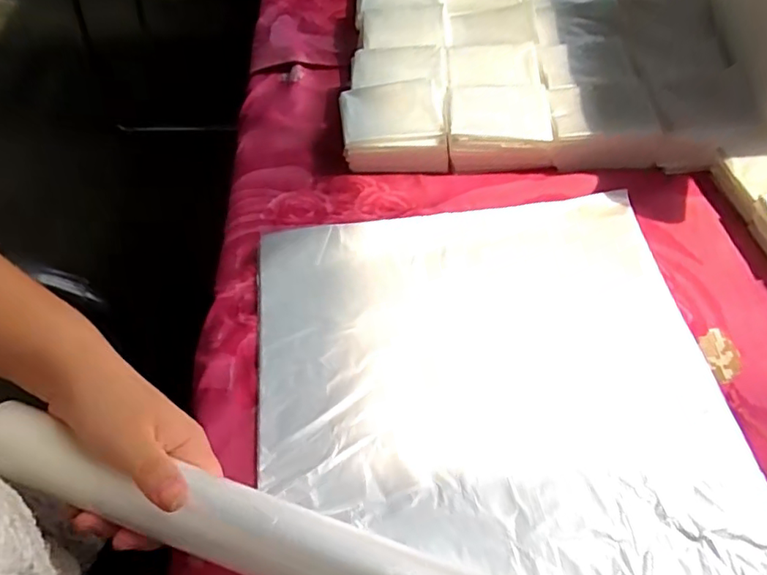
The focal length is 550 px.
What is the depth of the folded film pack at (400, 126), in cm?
49.4
